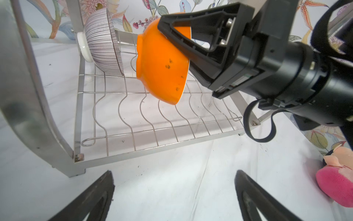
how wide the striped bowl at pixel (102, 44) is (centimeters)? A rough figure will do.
about 7 centimeters
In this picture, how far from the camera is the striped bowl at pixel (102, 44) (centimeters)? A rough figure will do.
about 20 centimeters
